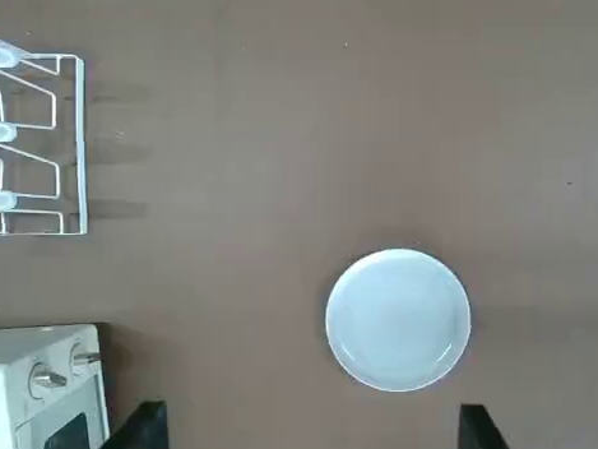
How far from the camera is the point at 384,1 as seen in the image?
2.069 feet

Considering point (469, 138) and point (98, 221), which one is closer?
point (469, 138)

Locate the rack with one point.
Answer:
(23, 143)

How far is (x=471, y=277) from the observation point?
0.628 metres

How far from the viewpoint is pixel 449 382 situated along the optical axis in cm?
63.5

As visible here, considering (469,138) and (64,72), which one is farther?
(64,72)

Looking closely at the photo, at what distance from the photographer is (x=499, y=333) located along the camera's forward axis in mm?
626

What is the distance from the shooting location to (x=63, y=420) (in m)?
0.565

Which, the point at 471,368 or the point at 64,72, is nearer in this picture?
the point at 471,368

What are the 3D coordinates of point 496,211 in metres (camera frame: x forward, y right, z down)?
(0.622, 0.256, -0.017)

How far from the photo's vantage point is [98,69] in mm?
673

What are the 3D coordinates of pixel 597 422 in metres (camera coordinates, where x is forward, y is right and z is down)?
(0.615, 0.400, 0.266)

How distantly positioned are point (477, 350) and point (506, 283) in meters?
0.096

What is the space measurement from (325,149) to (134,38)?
0.933ft

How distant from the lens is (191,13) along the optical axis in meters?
0.658

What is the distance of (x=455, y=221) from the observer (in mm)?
628

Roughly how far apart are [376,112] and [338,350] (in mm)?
310

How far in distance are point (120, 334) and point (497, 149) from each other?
0.555 metres
